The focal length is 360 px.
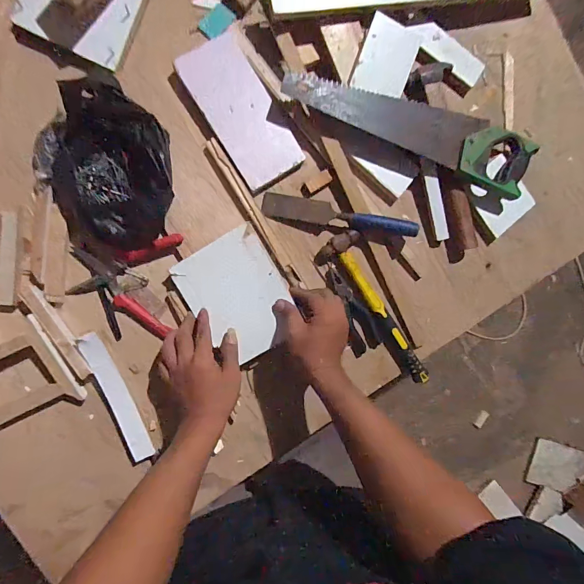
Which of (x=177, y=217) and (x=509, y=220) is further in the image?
(x=509, y=220)

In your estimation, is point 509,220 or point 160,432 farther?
point 509,220

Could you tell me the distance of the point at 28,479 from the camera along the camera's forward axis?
0.50 meters

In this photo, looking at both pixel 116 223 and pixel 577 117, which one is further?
pixel 577 117

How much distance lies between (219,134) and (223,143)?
1.4cm

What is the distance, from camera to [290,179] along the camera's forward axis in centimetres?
57.6

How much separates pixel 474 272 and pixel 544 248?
155 millimetres

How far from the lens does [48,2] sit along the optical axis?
0.48 meters

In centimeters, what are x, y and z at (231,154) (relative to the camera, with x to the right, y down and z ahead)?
(-9.3, -21.1, 55.0)

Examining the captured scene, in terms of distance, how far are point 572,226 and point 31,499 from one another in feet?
3.22

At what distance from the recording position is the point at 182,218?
540mm

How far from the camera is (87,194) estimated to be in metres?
0.52

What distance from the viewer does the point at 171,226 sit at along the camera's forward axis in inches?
21.33

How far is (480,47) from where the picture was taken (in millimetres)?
631

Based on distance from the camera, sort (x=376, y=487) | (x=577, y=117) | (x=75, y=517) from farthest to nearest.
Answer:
1. (x=577, y=117)
2. (x=75, y=517)
3. (x=376, y=487)

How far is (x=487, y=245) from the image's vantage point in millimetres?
633

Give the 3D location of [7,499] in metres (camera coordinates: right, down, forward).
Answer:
(-0.391, 0.284, 0.493)

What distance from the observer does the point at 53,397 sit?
0.53 metres

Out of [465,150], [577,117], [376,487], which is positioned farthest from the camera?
[577,117]

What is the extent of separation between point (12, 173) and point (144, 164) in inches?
7.06

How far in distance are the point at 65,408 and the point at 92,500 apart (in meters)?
0.14

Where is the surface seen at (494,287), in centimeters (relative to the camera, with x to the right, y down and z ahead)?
(35.2, -0.8, 62.5)

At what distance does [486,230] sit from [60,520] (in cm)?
80.4
